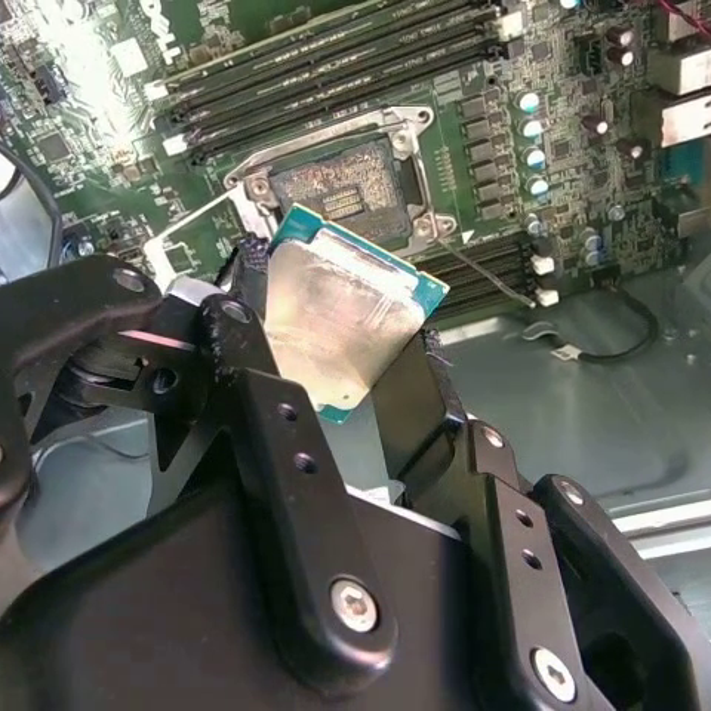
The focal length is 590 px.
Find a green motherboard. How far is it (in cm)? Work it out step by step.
Location: (482, 129)
Edge pixels: (27, 158), (704, 158)
Apparent size = 704 - 27 = 677 px
Actual size ≈ 31.5 cm
Distance = focal length × actual size / apparent size = 590 × 31.5 / 677 = 27.5 cm
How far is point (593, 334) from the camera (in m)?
0.294
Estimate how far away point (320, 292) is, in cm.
14.3
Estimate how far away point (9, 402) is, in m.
0.069
